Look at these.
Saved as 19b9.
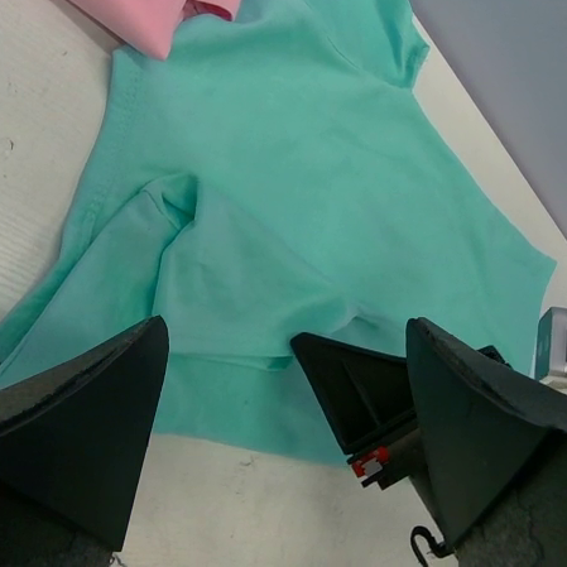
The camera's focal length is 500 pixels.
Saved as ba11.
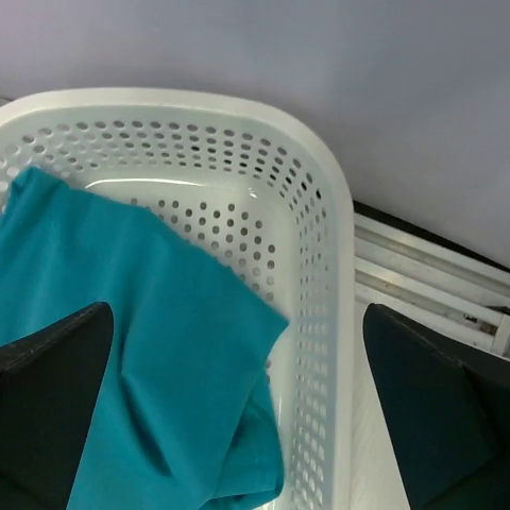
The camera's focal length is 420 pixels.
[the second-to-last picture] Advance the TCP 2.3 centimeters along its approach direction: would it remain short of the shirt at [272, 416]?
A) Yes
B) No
A
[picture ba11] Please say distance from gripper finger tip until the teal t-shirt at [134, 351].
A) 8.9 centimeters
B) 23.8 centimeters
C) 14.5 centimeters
C
